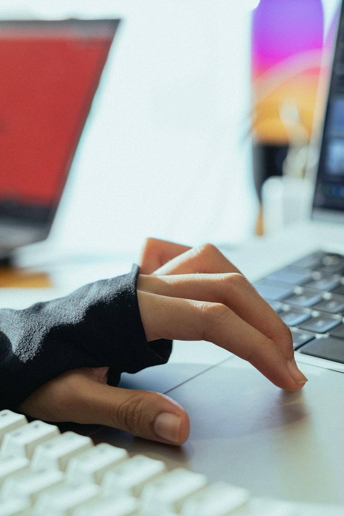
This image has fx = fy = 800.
proximity winner the keyboard key at 132,476 vs the laptop key at 290,277: keyboard key
the laptop key at 290,277 end-to-end length (centimetres): 2.0
the keyboard key at 132,476 long side (centimetres): 1.6
